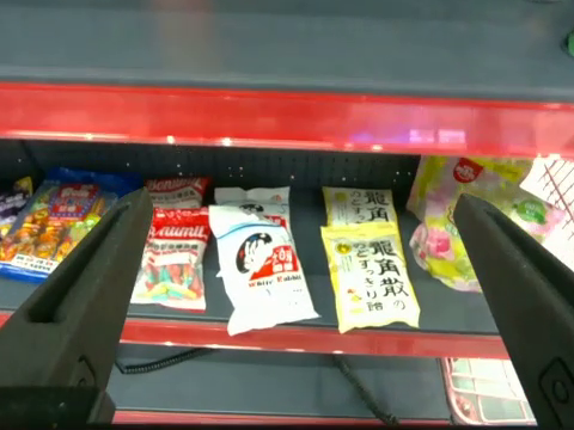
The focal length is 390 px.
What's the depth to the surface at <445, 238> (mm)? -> Around 559 millimeters.
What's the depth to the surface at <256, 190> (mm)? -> Around 665 millimeters.
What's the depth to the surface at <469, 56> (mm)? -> Around 308 millimeters.
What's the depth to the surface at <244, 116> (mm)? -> Around 275 millimeters.
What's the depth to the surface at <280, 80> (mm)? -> Around 274 millimeters.
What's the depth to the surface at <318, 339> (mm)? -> Around 541 millimeters.
